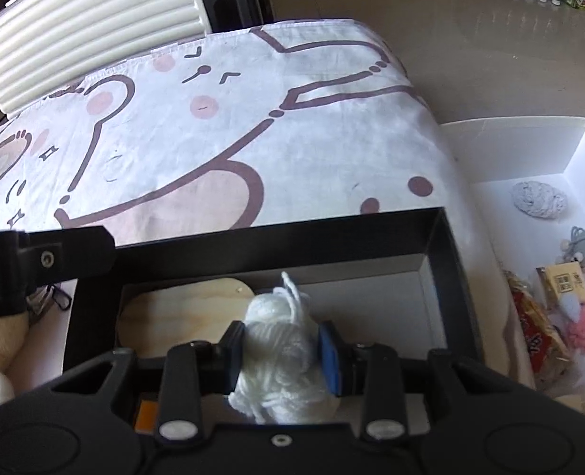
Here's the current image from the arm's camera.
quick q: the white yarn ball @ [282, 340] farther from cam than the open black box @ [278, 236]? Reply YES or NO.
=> NO
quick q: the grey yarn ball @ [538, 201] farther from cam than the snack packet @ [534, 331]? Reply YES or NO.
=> YES
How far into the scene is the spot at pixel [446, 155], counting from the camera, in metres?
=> 0.278 metres
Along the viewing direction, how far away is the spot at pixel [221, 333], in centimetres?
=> 18.9 centimetres
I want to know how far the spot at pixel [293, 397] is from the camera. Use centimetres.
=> 12.1 centimetres
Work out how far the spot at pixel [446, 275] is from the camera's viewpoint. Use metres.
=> 0.163 metres
